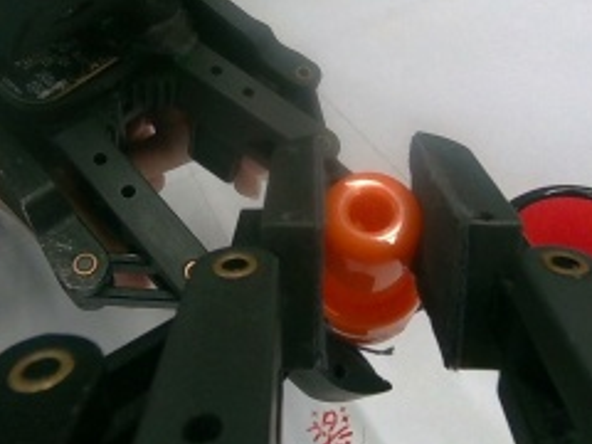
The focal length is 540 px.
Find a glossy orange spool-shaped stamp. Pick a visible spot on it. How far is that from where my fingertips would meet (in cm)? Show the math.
Where the fingertips would meet: at (361, 190), depth ≈ 11.2 cm
Glossy orange spool-shaped stamp: at (373, 230), depth ≈ 9.0 cm
Forward = object depth - fingertip depth = 9.0 - 11.2 = -2.2 cm
Right of the fingertips ≈ 0.0 cm
Down from the fingertips ≈ 0.5 cm
Distance = √(forward² + right² + down²) = √((-2.2)² + 0.0² + 0.5²) = 2.3 cm
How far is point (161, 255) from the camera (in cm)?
12.9
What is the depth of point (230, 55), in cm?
17.4
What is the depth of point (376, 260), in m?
0.09
